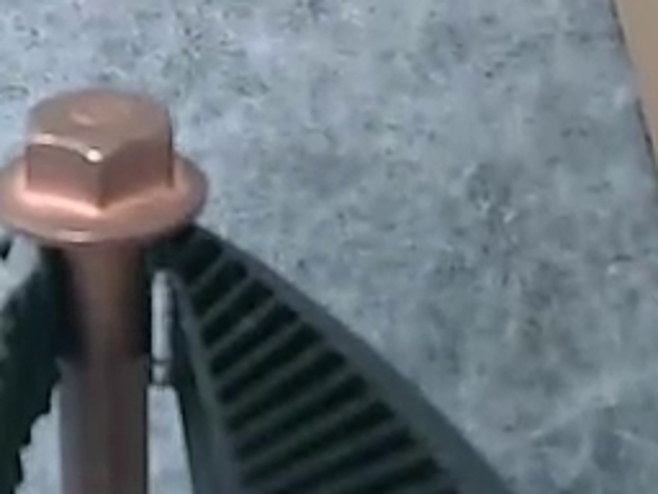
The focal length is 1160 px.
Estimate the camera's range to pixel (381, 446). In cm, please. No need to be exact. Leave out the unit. 9
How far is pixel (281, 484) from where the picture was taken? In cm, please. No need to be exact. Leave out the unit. 9
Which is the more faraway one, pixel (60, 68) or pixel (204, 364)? pixel (60, 68)
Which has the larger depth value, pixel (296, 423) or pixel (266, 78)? pixel (266, 78)
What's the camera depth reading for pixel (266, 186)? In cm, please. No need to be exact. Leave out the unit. 21
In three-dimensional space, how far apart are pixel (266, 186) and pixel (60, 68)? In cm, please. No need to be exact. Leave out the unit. 5
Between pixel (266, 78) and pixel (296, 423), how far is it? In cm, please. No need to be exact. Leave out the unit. 14
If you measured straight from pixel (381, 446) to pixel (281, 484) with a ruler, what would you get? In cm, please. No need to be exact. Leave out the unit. 1
